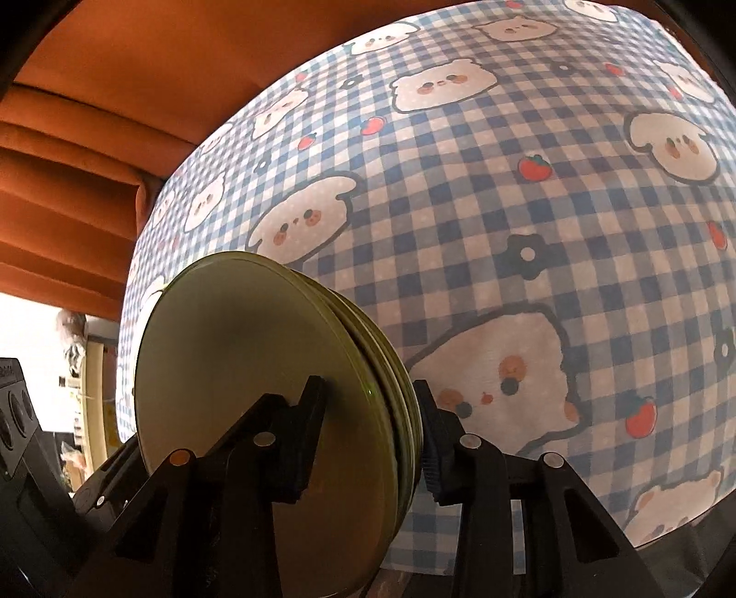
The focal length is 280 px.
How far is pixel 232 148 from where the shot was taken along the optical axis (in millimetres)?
331

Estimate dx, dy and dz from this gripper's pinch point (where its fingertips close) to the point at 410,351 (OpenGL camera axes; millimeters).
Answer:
(23, 17, -26)

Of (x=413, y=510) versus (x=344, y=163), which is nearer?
(x=413, y=510)

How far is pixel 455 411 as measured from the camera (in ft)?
0.449

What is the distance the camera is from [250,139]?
310 mm

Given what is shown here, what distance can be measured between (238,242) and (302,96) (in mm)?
217

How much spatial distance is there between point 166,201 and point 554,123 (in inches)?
24.64

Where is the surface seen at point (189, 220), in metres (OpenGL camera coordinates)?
(-0.260, 0.141, -0.341)

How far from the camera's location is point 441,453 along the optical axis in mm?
73

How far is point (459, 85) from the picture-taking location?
175mm

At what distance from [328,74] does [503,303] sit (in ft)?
1.176

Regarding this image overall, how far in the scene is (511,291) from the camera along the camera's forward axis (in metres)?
0.135

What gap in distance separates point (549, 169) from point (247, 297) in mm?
184

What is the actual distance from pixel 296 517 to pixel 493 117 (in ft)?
0.897

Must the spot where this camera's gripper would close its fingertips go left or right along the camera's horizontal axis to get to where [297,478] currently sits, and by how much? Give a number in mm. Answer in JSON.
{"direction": "left", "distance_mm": 19}

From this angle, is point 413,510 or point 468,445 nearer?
point 468,445

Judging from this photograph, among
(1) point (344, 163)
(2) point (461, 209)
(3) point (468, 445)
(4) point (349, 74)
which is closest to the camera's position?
(3) point (468, 445)

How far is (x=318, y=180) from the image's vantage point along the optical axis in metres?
0.219

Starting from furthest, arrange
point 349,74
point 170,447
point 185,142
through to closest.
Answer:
1. point 185,142
2. point 349,74
3. point 170,447

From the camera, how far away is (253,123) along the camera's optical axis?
12.58 inches

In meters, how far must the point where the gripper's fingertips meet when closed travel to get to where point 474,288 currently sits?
0.078

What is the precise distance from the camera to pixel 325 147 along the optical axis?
0.744ft

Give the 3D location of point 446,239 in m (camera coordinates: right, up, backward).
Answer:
(0.047, 0.045, -0.157)

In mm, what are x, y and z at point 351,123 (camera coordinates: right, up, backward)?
(-14, 180, -220)

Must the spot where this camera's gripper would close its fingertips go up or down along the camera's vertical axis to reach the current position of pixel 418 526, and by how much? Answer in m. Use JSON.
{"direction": "down", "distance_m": 0.085}

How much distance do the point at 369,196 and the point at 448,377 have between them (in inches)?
5.25

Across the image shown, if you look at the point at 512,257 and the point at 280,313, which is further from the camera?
the point at 512,257
